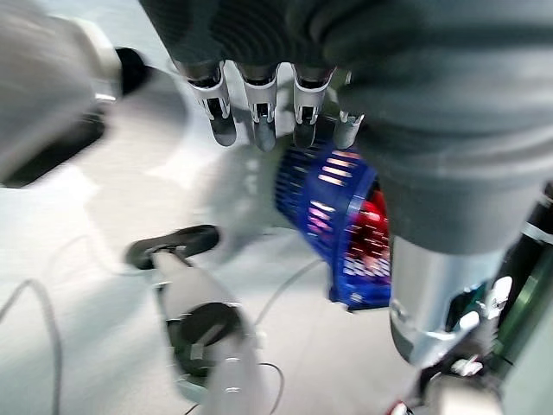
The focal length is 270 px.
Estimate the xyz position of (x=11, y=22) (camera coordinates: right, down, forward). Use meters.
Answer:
(-0.125, -0.093, 0.121)

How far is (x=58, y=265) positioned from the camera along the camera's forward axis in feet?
1.715

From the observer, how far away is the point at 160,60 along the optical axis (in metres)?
0.486

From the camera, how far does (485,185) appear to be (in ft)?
0.153

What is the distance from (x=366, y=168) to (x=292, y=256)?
475mm

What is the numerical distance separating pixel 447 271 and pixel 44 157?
0.192m

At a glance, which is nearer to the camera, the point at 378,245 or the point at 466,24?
the point at 466,24

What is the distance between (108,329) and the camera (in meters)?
0.604

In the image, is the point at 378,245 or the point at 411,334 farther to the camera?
the point at 378,245

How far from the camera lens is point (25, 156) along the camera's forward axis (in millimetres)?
132

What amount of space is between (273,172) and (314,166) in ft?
0.674

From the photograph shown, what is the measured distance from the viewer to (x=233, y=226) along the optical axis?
662mm

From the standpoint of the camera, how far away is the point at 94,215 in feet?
1.725

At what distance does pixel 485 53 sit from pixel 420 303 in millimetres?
66

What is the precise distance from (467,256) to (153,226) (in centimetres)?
61.0

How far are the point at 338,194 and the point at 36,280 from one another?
0.580 metres

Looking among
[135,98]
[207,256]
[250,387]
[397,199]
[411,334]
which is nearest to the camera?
[397,199]

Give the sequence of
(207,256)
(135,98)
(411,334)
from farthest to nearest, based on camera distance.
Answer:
(207,256), (135,98), (411,334)

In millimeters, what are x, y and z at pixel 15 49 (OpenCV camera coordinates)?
(-124, -80, 123)

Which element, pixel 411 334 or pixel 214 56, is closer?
pixel 214 56

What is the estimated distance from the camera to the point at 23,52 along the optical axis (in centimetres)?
12.5

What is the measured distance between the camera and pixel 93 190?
0.512 m

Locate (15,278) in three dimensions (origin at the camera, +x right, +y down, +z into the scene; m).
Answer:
(-0.492, 0.103, 0.496)
